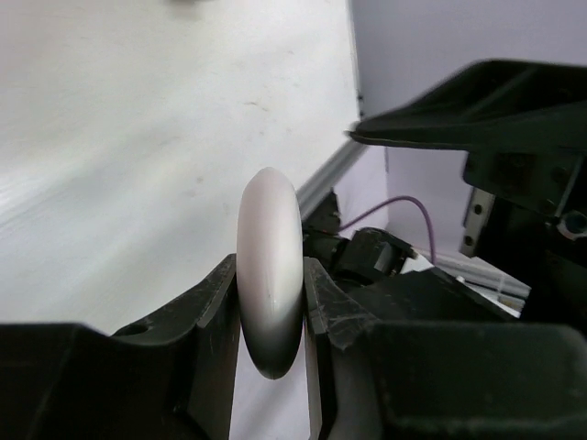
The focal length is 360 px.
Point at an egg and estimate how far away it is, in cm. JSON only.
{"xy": [269, 266], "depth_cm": 10.9}
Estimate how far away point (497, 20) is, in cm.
46.3
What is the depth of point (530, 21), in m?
0.447
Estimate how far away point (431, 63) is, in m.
0.537
